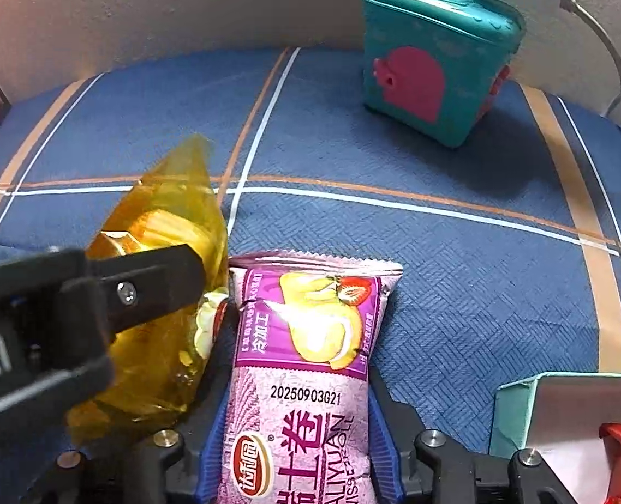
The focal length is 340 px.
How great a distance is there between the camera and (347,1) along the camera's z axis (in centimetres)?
20.2

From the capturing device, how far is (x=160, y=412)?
0.086m

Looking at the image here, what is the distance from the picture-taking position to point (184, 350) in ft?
0.305

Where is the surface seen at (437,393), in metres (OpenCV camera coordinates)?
(0.050, 0.053, 0.114)

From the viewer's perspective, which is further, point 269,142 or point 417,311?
point 269,142

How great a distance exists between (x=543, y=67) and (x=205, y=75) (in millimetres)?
280

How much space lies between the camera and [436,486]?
0.177 ft

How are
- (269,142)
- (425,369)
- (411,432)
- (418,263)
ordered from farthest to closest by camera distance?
(269,142) > (418,263) > (425,369) > (411,432)

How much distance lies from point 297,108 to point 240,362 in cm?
16.0

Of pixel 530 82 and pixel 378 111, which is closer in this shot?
pixel 378 111

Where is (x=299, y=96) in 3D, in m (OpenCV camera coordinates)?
(-0.006, -0.101, 0.201)

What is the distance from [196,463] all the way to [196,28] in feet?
0.983

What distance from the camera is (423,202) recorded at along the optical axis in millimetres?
156

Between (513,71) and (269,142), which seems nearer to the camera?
(269,142)

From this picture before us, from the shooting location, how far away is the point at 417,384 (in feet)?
0.382

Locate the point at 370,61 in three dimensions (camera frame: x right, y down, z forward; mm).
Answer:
(34, -107, 164)

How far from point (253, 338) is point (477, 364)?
9.1cm

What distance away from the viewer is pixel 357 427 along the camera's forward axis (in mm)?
82

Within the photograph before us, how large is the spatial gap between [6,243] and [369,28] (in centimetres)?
26.1

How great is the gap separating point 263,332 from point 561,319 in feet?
0.450

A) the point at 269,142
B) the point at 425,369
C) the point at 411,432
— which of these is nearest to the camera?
the point at 411,432

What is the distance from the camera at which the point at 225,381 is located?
0.092 meters

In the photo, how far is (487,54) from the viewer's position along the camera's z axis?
0.119 metres
